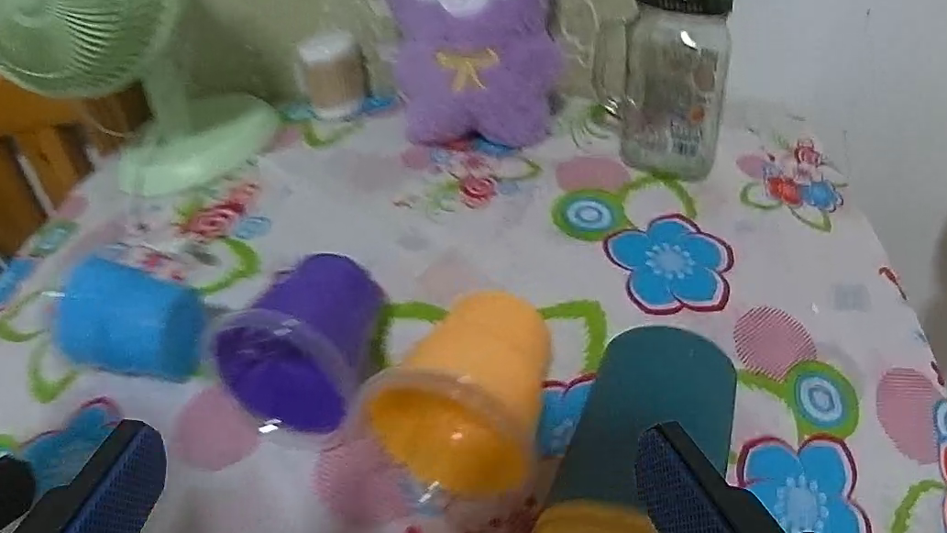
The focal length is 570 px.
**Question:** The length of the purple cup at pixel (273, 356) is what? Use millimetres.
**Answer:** roughly 92 millimetres

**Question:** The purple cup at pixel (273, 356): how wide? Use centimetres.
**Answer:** roughly 6.0 centimetres

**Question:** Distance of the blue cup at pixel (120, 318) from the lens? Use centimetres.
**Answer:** roughly 27.2 centimetres

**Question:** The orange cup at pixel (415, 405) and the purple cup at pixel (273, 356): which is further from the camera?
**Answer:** the purple cup

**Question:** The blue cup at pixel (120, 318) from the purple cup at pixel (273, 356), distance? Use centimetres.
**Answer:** roughly 8.5 centimetres

